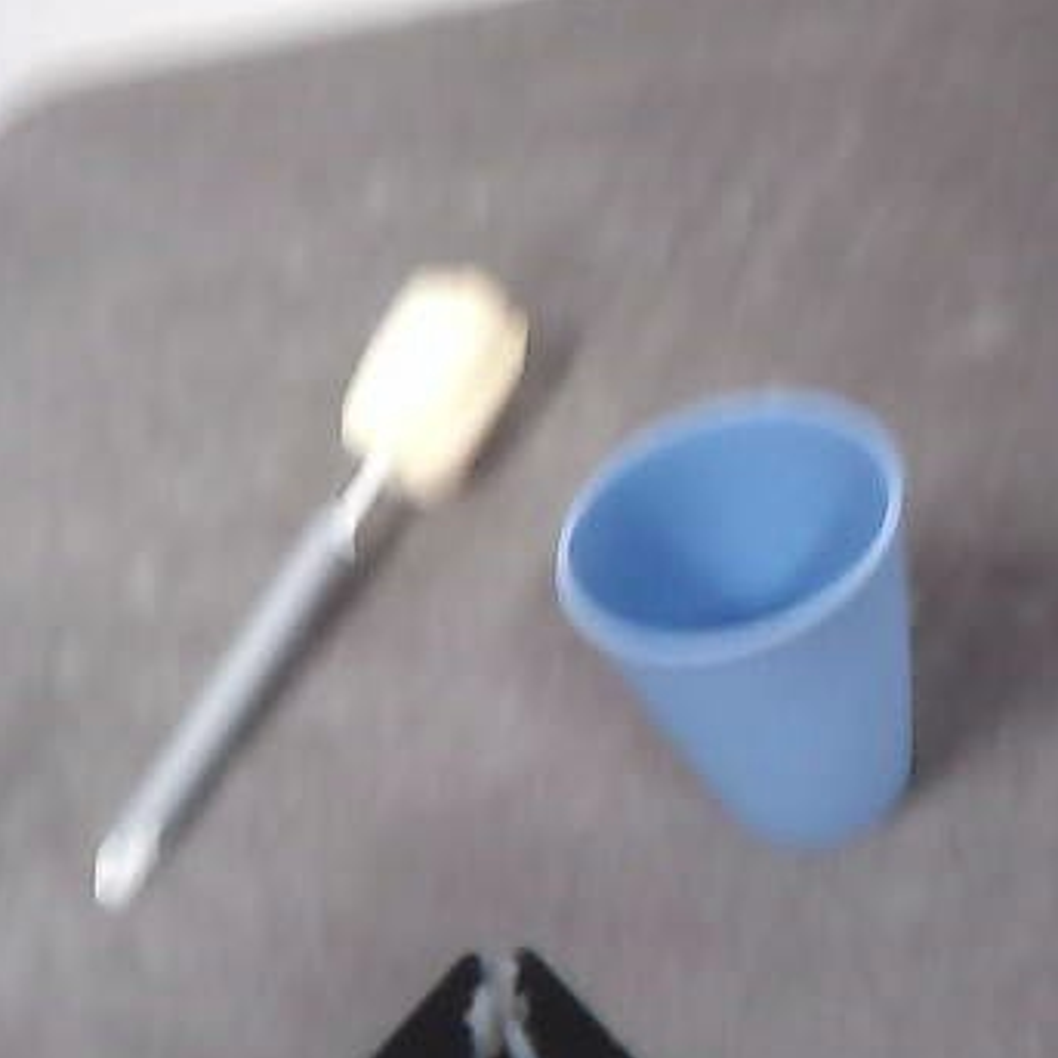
- The blue cup at x=732, y=556: how long?
A: 16.4 cm
B: 11.5 cm
C: 8.1 cm
D: 5.7 cm
- B
- Is the breadth of the blue cup at x=732, y=556 smaller than 20 cm?
A: No
B: Yes
- B
- Where along the depth axis is the blue cup at x=732, y=556, counting from the camera?
A: 37.7 cm
B: 54.7 cm
- A
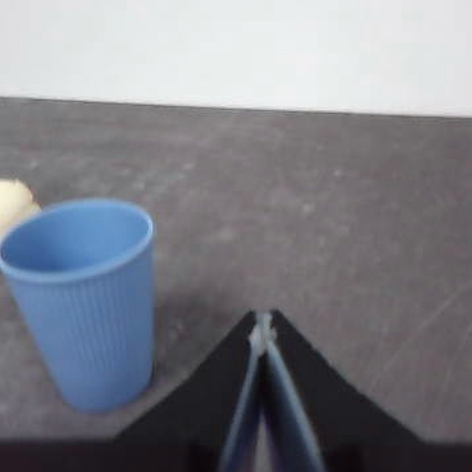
- Where along the depth axis is the blue cup at x=89, y=314, counting from the camera?
A: 7.7 cm
B: 29.0 cm
C: 14.9 cm
D: 3.9 cm
- B
